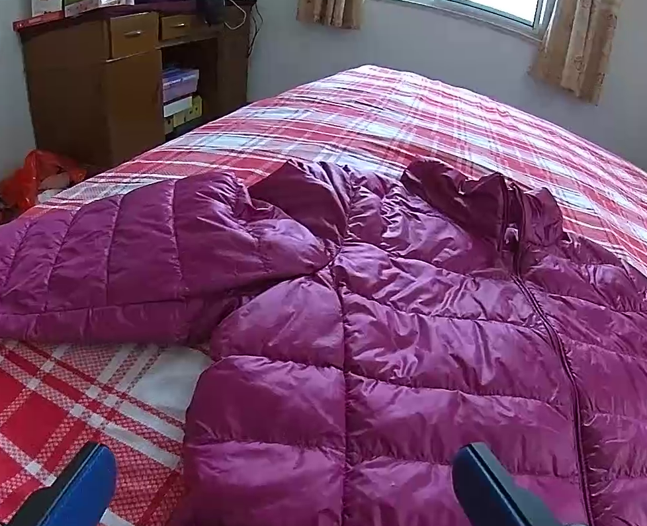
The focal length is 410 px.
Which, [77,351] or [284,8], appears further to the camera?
[284,8]

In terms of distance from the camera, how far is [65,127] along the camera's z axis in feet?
4.763

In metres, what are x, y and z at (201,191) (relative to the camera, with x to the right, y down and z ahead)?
(-0.085, -0.053, 0.279)

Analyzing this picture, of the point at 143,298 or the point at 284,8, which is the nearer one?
the point at 143,298

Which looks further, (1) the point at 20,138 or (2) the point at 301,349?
(1) the point at 20,138

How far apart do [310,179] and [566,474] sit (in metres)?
0.273

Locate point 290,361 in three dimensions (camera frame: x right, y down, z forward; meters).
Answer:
(-0.016, 0.049, 0.200)

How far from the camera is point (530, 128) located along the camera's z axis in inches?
38.18

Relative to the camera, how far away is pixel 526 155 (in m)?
0.681

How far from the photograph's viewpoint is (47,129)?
1.496 meters

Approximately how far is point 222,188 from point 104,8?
141.0 cm

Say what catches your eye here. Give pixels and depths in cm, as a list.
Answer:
- red bag (34, 179): 126.0 cm
- wooden cabinet (133, 77): 140.0 cm

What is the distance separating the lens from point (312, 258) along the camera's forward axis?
0.262 meters

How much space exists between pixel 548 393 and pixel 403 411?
0.105 meters

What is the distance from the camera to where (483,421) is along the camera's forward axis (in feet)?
0.627

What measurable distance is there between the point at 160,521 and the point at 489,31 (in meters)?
2.326

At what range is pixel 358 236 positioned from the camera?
0.313 metres

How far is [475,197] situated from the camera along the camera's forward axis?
37.3 centimetres
